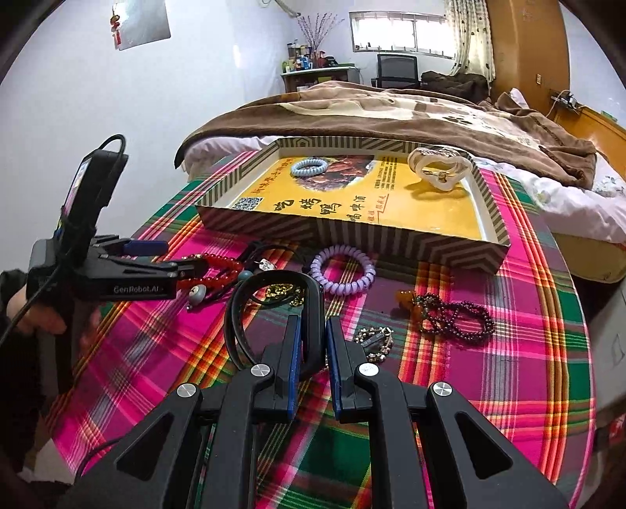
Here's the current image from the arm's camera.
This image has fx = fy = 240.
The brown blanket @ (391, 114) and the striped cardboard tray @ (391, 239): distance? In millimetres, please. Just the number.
846

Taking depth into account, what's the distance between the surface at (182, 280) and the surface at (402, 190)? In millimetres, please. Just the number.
267

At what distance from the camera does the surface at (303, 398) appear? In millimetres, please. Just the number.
132

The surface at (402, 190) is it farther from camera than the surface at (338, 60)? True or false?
false

